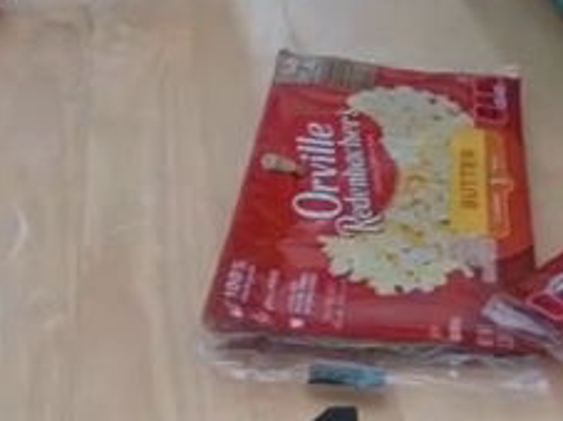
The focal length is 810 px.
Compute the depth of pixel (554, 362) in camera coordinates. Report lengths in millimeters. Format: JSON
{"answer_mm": 234}
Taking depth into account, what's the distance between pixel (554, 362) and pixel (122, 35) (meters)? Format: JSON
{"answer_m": 0.27}
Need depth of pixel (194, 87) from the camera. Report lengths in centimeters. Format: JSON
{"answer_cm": 37}
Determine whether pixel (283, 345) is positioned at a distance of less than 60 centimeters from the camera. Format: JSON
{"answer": true}
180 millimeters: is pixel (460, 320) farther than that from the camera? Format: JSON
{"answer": true}
